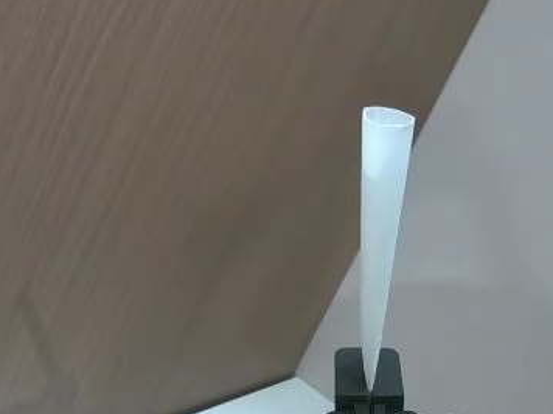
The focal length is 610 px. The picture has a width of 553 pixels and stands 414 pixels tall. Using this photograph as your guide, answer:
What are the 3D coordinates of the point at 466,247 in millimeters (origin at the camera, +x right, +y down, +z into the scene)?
(222, 47, 693)

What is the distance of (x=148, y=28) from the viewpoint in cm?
34.1

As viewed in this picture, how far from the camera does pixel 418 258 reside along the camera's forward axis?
0.72 meters

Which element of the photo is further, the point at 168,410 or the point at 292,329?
the point at 292,329

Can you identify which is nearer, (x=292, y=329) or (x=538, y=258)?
(x=538, y=258)

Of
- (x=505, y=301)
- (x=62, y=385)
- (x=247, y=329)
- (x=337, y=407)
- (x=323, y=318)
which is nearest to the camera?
(x=337, y=407)

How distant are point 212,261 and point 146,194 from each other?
0.12m

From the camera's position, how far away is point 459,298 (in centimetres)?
69.7

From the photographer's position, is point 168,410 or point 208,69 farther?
point 168,410

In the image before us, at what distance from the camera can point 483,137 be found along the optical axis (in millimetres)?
683

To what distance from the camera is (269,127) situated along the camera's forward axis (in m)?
0.48

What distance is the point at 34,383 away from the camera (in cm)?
41.3

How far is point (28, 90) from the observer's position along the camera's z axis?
0.30m

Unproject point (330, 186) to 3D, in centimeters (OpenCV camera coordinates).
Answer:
(5.4, -2.0, 60.5)

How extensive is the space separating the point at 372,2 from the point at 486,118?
25.0 cm

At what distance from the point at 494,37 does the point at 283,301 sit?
14.88 inches

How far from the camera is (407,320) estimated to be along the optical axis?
0.73 meters

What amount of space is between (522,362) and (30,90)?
1.899 feet

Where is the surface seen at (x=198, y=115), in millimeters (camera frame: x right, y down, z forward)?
(-50, -59, 407)

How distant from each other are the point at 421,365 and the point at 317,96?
1.246 feet

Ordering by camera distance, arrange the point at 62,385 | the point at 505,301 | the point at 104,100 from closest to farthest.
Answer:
the point at 104,100 < the point at 62,385 < the point at 505,301

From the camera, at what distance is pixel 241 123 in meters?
0.45

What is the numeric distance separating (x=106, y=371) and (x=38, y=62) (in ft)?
0.83
